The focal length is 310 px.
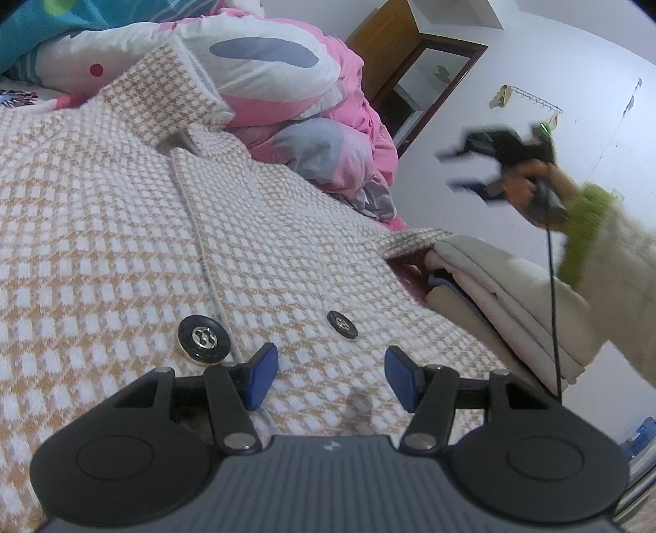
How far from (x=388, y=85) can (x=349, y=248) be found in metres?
2.81

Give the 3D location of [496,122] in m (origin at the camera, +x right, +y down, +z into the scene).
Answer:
(1.048, -1.007, 1.530)

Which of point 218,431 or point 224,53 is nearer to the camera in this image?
point 218,431

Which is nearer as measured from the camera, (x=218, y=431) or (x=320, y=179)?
(x=218, y=431)

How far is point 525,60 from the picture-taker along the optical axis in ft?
4.44

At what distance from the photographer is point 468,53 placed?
5.647 feet

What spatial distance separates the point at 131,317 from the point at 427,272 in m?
0.45

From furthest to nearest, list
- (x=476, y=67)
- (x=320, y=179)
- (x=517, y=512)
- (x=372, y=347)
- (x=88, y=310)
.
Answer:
(x=476, y=67) > (x=320, y=179) > (x=372, y=347) > (x=88, y=310) > (x=517, y=512)

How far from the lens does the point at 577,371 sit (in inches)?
11.23

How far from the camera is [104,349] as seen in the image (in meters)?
0.09

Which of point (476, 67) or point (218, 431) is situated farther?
point (476, 67)

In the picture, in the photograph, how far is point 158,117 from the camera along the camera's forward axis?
0.854 feet

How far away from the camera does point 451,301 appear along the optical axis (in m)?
0.42

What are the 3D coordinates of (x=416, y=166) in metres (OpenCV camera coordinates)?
(0.599, -0.806, 1.959)

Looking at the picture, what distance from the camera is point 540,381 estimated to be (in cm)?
31.5

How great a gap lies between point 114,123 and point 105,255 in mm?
207

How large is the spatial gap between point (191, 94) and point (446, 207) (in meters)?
1.74

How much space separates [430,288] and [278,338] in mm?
373

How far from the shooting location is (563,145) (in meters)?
1.21

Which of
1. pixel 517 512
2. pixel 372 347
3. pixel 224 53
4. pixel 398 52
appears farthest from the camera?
pixel 398 52

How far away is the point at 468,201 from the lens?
165.6cm

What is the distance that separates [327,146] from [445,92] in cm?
194.0

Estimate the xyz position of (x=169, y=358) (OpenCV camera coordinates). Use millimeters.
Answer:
(-63, 30, 108)
